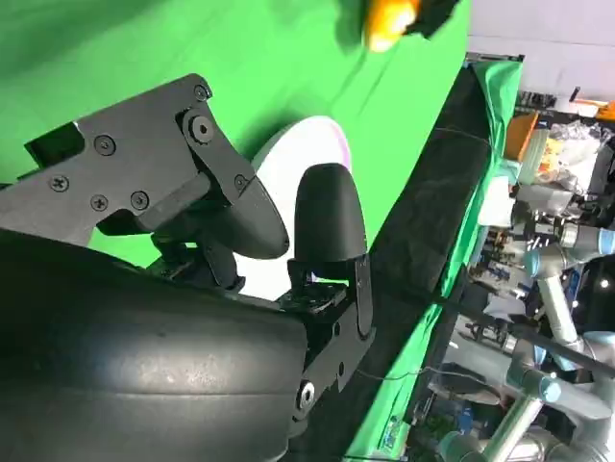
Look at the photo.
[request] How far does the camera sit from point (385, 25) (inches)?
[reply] The depth is 14.1 inches.
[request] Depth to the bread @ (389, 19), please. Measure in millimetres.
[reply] It's roughly 355 millimetres from the lens.
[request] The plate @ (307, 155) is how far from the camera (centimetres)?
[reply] Roughly 35.9 centimetres from the viewpoint.
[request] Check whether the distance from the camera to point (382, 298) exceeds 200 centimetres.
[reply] Nope.
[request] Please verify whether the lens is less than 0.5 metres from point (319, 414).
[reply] Nope.
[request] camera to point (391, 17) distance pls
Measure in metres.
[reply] I'd say 0.353 metres.
